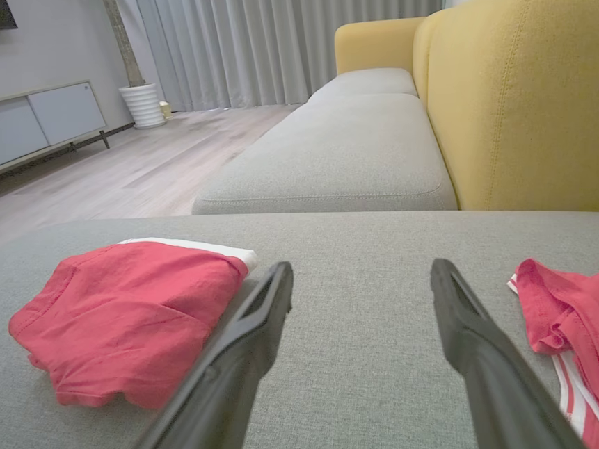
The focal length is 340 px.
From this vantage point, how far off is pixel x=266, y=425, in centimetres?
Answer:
23.4 centimetres, roughly.
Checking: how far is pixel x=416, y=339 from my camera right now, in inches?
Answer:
Estimated at 10.4 inches.
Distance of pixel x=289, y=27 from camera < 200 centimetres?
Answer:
No
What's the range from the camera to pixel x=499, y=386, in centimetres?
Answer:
Approximately 6.1 centimetres.
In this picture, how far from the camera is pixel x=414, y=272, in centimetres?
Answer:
I'd estimate 33.9 centimetres.
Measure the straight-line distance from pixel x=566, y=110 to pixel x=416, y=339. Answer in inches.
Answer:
It comes to 17.2 inches.
